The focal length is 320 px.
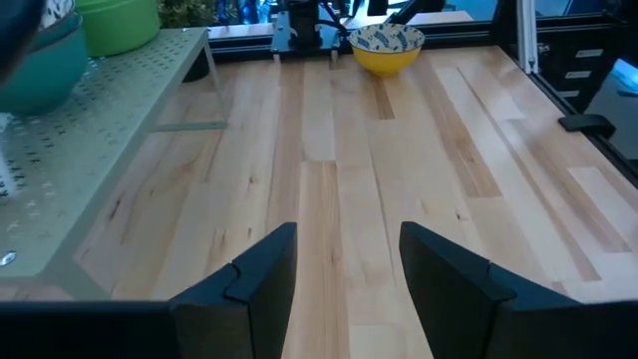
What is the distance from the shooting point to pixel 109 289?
0.965 ft

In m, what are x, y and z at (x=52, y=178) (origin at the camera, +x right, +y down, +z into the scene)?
(-0.171, -0.003, 0.203)

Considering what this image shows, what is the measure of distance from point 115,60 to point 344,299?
0.322 meters

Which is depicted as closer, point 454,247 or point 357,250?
point 454,247

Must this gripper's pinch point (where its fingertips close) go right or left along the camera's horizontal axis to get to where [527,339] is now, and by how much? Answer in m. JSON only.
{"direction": "right", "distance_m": 0.022}

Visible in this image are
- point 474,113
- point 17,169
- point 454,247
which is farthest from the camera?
point 474,113

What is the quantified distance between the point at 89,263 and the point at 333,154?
0.285m

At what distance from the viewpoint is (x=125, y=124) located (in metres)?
0.242

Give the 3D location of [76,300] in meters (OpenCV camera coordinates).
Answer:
(-0.141, 0.068, 0.184)

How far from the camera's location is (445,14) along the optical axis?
0.701 metres

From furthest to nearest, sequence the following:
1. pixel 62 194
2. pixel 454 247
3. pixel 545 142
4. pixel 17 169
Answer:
pixel 545 142
pixel 17 169
pixel 62 194
pixel 454 247

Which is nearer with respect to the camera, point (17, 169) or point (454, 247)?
point (454, 247)

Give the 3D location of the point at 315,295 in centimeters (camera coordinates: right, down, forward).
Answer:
(-0.5, 9.7, 27.9)

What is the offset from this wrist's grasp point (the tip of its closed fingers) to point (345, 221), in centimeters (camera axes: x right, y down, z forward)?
(1.5, 2.1, 22.4)

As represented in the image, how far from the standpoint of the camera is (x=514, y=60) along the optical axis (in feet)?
1.817

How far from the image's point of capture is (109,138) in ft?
0.757

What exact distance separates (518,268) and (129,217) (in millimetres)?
395

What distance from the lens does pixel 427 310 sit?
0.086 m

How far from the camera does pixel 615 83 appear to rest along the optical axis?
2060 mm

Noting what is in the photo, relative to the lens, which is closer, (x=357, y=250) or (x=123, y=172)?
(x=123, y=172)

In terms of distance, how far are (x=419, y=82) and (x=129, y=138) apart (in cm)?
43.5

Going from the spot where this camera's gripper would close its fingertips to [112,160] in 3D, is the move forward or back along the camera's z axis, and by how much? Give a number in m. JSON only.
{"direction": "forward", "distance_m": 0.103}

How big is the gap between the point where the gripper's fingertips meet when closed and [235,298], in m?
0.057

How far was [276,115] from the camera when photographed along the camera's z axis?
0.476 metres

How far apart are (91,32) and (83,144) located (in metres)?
0.147

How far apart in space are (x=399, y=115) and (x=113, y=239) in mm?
384

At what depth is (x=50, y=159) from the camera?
0.217m
